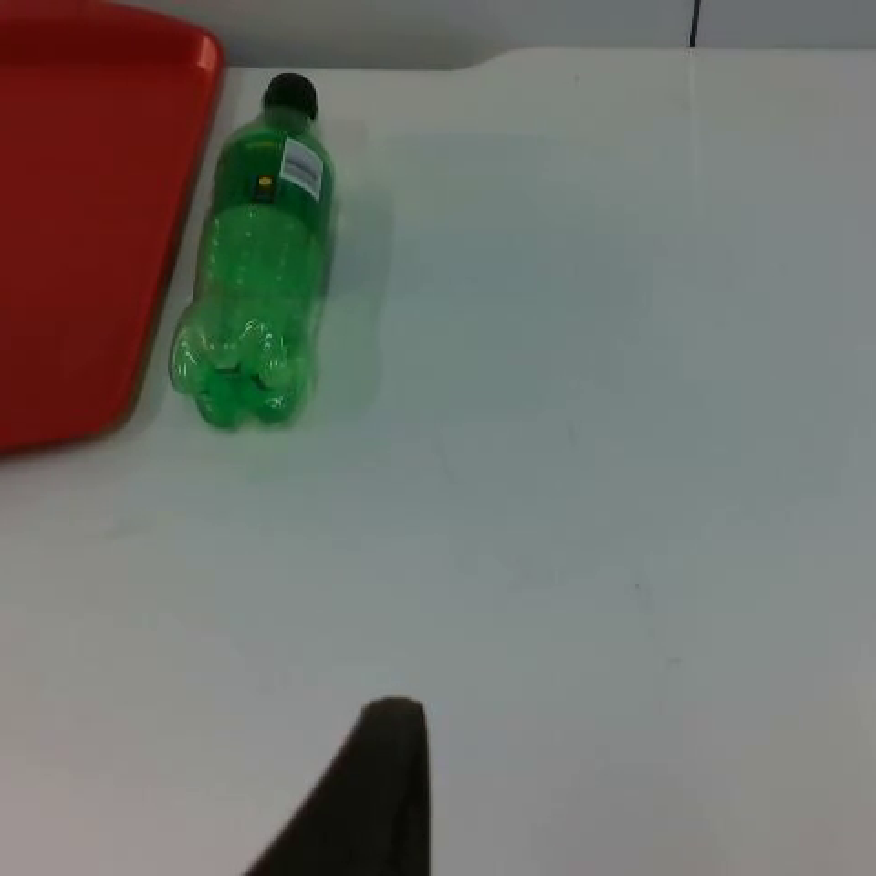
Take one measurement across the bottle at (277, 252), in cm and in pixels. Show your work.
Actual size ≈ 5.9 cm
Endpoints: (201, 243), (326, 258)
Apparent size = √((326 − 201)² + (258 − 243)²) = 126 px
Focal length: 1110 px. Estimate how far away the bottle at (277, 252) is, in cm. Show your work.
Distance = focal length × actual size / apparent size = 1110 × 5.9 / 126 = 52.0 cm
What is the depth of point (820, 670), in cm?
42.4
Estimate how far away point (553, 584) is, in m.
0.453
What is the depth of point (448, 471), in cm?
49.4
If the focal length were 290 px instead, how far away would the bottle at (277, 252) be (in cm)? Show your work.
Distance = focal length × actual size / apparent size = 290 × 5.9 / 126 = 13.6 cm
